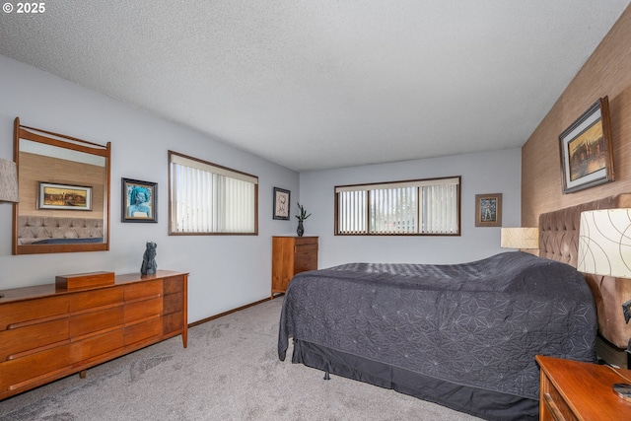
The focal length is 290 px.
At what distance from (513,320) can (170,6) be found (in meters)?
2.77

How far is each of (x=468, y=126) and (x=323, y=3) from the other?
108 inches

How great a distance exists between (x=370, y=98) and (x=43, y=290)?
3151mm

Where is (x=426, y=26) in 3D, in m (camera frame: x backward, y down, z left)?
(-1.83, -1.17, -0.70)

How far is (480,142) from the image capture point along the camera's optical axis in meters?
4.25

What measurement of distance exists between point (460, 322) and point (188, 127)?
3691 mm

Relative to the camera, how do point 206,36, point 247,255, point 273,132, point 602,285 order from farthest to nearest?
point 247,255
point 273,132
point 206,36
point 602,285

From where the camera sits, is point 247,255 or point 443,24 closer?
point 443,24

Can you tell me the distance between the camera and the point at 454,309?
6.34 feet

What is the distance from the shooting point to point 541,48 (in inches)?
80.7

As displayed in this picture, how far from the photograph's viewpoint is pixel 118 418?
188 centimetres

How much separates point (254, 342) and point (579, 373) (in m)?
2.74

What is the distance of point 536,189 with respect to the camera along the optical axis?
11.7 ft

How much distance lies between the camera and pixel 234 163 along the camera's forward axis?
4574mm

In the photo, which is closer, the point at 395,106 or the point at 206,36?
the point at 206,36

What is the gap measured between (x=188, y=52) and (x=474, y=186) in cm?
449

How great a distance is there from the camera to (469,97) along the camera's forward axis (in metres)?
2.83

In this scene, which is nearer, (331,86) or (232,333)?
(331,86)

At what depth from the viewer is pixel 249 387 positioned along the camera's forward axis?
2.25 m

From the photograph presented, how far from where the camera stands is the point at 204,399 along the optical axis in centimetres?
209

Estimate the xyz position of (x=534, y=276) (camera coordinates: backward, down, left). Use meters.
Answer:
(-1.81, 0.41, -1.37)

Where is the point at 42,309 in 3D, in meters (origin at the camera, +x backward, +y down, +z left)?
(-2.02, 0.69, 1.90)

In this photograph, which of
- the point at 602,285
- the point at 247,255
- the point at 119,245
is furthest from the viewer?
the point at 247,255
